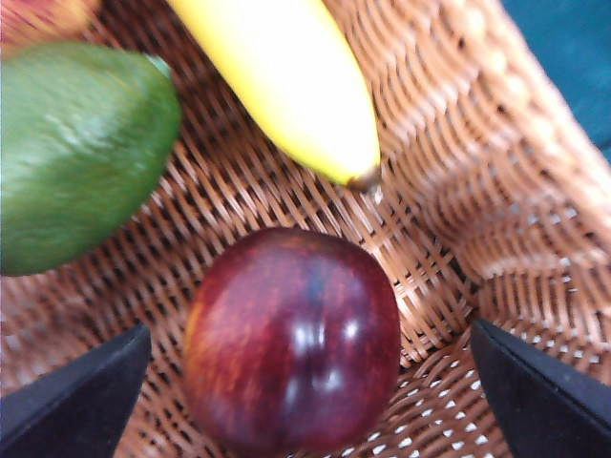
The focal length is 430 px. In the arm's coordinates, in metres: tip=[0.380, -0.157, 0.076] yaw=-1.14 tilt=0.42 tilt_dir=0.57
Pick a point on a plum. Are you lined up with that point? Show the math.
Plum: pixel (291, 339)
Spot straight below the gripper: (316, 333)
Error right in the image ~ -0.006 m
Error up in the image ~ 0.002 m
Image right, in the arm's axes = (cos(yaw), sin(yaw)) = (cos(-1.14), sin(-1.14)) = (0.418, -0.909)
Image up, in the arm's axes = (-sin(yaw), cos(yaw)) = (0.909, 0.418)
Move = error right * image right + error up * image up = -0.006 * (0.418, -0.909) + 0.002 * (0.909, 0.418) = (-0.001, 0.006) m
Target = tip + move = (0.380, -0.157) + (-0.001, 0.006) = (0.379, -0.151) m
Length of the move = sqrt((-0.001)**2 + 0.006**2) = 0.006 m
Lined up (within 0.02 m)? 0.006 < 0.02, so yes
